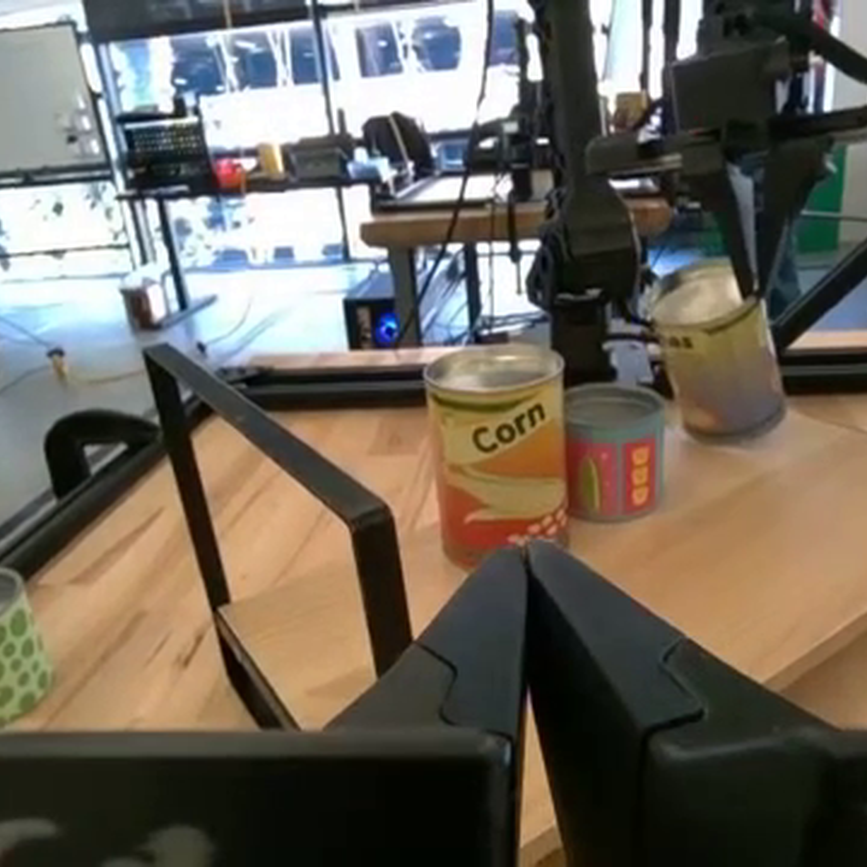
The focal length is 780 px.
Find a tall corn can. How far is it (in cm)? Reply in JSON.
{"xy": [494, 384], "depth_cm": 36.4}
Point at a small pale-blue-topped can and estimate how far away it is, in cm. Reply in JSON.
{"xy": [612, 410], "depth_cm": 43.5}
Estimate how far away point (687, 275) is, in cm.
48.3
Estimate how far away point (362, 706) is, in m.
0.064
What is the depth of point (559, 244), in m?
0.652
